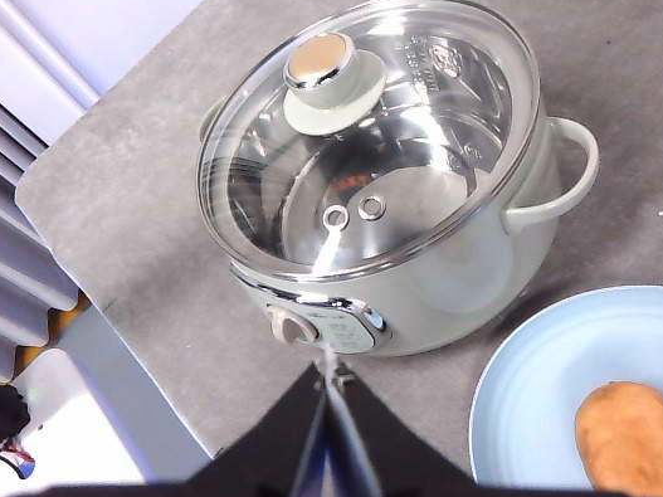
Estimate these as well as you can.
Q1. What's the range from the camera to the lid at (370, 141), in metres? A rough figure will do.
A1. 0.49

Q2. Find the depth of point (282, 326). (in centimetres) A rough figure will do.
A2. 36

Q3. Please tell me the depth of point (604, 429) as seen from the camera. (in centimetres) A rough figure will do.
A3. 30

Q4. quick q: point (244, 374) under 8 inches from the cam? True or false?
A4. False.

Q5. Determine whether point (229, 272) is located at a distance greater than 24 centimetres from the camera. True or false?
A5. True.

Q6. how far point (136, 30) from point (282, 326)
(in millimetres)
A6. 1252

